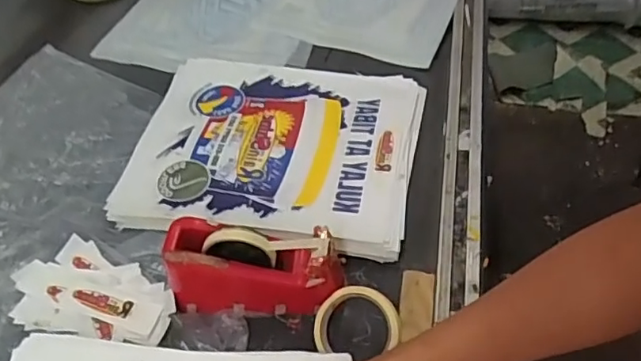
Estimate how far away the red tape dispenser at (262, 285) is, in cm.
68.0
